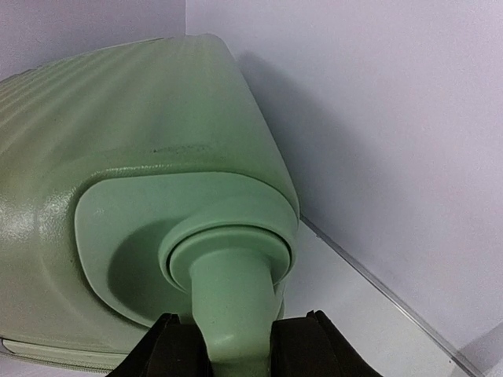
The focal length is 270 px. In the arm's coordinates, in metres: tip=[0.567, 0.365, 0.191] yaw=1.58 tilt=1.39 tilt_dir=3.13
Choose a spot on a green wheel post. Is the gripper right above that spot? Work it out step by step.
Green wheel post: pixel (231, 298)
Going straight down, the gripper lands at: (244, 326)
Gap right in the picture ~ -0.005 m
Gap up in the picture ~ -0.005 m (measured in the arm's xy plane; from this camera angle, the point appears above the landing spot)
Picture right, in the arm's axes = (cos(yaw), sin(yaw)) = (cos(1.58), sin(1.58)) = (-0.009, 1.000)
Picture up, in the arm's axes = (-sin(yaw), cos(yaw)) = (-1.000, -0.009)
Move = gap right * picture right + gap up * picture up = -0.005 * (-0.009, 1.000) + (-0.005) * (-1.000, -0.009) = (0.005, -0.005) m
New position = tip + move = (0.567, 0.365) + (0.005, -0.005) = (0.572, 0.360) m
Distance to move = sqrt(0.005**2 + (-0.005)**2) = 0.007 m
Lined up (within 0.02 m)? 0.007 < 0.02, so yes
